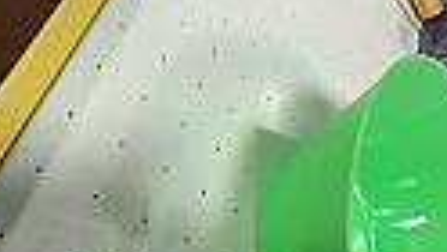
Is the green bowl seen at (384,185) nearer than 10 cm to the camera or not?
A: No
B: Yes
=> A
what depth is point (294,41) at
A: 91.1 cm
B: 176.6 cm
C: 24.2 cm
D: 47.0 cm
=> C
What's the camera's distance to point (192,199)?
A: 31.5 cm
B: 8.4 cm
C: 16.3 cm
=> C
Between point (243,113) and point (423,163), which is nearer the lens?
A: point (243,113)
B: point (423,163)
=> A
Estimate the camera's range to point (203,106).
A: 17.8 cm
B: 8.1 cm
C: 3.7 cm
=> A
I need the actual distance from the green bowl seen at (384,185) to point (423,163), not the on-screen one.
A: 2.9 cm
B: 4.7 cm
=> A
